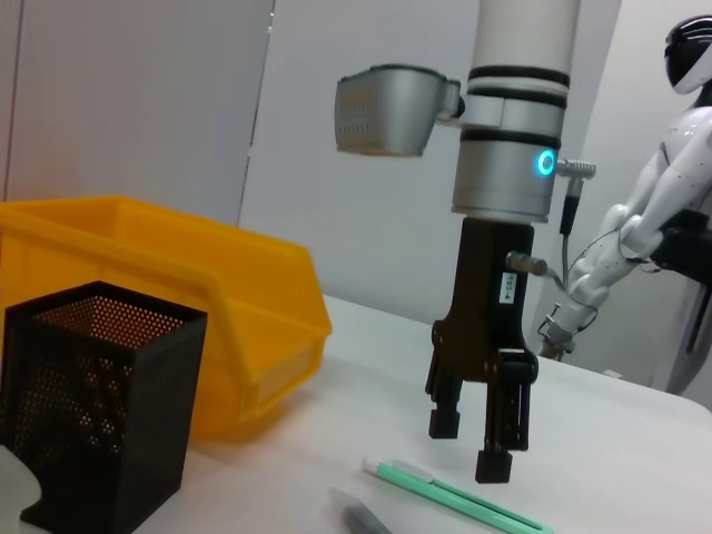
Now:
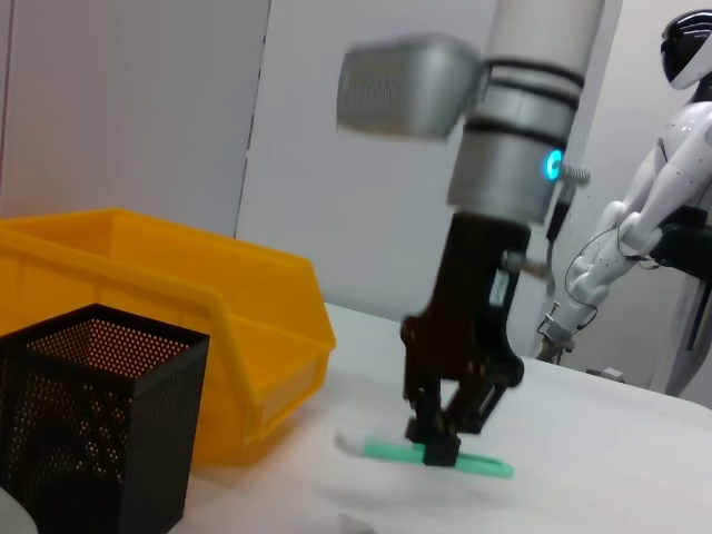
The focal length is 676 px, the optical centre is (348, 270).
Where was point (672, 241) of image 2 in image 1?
[673, 245]
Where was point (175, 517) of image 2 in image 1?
[172, 488]
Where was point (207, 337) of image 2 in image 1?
[205, 314]
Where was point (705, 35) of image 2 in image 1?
[709, 40]
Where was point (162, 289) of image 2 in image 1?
[164, 270]
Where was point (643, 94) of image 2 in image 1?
[647, 97]
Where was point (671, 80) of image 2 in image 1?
[674, 85]
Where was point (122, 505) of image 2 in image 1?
[121, 471]
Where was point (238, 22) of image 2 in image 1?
[243, 17]
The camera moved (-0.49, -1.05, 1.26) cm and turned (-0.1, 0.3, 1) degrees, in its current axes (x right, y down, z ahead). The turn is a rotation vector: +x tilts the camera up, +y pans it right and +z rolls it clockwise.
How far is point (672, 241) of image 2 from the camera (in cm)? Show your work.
Match in image 1: (673, 245)
Lens distortion: small
With the camera's turn undone = (673, 245) rotated by (0.1, -0.3, -1) degrees = (668, 238)
Disparity in x = 668 - 672 = -4 px, too small to triangulate
Depth by eye ≈ 186.0 cm
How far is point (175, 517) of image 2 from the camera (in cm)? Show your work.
Match in image 1: (172, 488)
Lens distortion: small
With the camera's turn undone = (172, 488) rotated by (0.1, -0.3, -1) degrees = (172, 490)
Disparity in y = 490 - 517 = -27 px
Pixels from centre = 490 - 270 = 220 px
Depth = (focal length × move down - pixels from centre × move ahead) / disparity = (676 × (-1.05) - 220 × 1.26) / (-27) = (-709.8 - 277.2) / (-27) = -987 / (-27) = 36.6 cm
